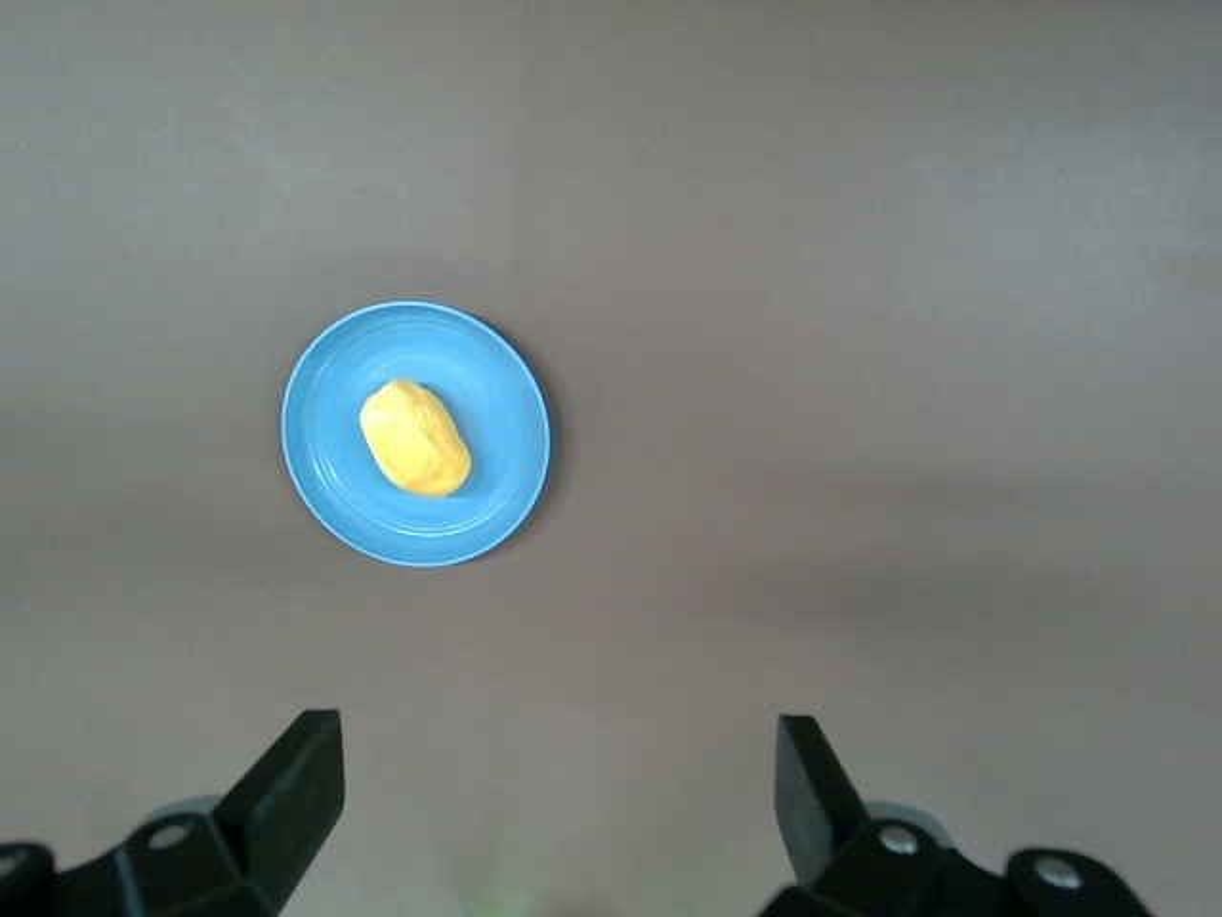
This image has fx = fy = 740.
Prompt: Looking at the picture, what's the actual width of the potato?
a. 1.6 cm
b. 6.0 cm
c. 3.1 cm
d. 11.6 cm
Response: b. 6.0 cm

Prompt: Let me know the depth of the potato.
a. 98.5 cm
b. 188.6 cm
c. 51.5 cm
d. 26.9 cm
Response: c. 51.5 cm

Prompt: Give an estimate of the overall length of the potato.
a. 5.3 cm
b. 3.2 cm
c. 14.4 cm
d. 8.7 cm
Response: d. 8.7 cm

